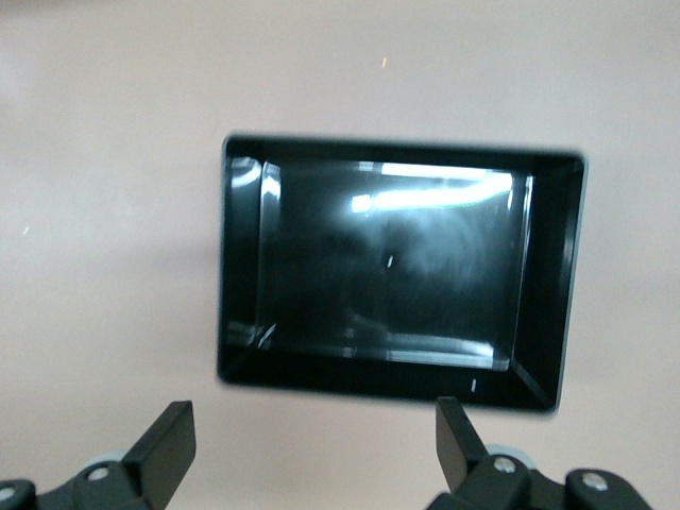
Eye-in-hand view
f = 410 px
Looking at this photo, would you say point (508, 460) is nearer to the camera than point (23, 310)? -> yes
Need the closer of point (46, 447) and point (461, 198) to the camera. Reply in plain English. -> The nearer one is point (461, 198).
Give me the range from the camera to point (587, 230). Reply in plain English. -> Point (587, 230) sits about 44.1 centimeters away.
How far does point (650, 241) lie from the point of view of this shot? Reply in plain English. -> About 43.6 centimeters.
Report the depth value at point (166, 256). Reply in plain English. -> Point (166, 256) sits about 49.2 centimeters away.
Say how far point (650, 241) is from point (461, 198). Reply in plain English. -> Approximately 20.6 centimeters.
